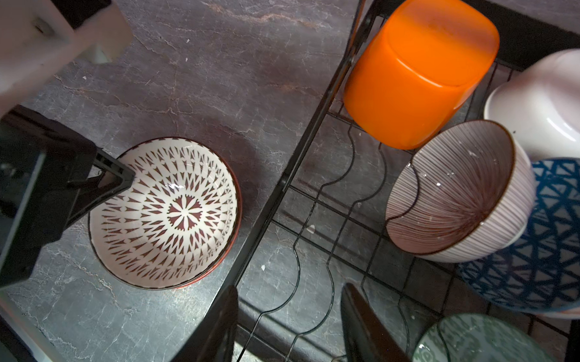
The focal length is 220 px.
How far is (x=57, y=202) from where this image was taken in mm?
99

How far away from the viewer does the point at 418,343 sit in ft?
0.68

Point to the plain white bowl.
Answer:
[550,100]

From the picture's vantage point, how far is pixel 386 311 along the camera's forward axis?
0.22 meters

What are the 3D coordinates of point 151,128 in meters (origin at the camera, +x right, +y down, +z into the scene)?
(-0.172, -0.061, 0.265)

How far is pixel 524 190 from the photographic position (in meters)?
0.13

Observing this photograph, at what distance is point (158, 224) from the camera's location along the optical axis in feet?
0.68

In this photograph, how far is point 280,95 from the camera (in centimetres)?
27.5

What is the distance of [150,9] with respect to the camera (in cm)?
30.8

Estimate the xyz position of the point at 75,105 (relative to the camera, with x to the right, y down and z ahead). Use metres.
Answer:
(-0.276, -0.091, 0.272)

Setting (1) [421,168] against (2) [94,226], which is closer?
(2) [94,226]

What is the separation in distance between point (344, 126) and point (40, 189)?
0.832 feet

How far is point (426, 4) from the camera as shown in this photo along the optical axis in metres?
0.18

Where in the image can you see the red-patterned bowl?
[168, 214]

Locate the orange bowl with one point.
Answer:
(419,66)

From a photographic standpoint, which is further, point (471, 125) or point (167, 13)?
point (167, 13)

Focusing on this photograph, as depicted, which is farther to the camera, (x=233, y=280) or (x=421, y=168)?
(x=421, y=168)

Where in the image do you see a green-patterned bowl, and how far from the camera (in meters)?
[476, 348], 0.187 meters

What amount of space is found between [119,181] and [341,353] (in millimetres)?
244

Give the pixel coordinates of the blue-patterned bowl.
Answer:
[557, 241]

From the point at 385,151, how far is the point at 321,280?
6.04 inches

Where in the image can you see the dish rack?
(282, 187)

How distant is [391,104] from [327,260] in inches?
6.02
